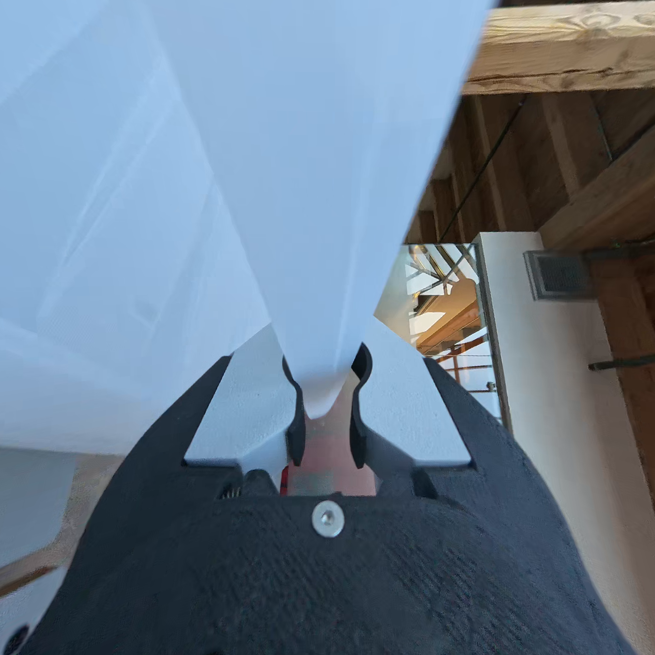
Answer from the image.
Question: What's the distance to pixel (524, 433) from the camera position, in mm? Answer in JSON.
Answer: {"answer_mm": 1836}

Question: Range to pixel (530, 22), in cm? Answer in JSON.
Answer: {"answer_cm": 95.9}

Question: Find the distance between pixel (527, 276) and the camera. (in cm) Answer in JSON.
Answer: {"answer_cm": 213.0}

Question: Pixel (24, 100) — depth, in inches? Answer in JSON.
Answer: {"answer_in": 3.6}

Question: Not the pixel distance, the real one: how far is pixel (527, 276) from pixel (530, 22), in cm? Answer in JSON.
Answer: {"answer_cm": 159.0}

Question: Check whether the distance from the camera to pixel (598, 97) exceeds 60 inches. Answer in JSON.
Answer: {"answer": true}

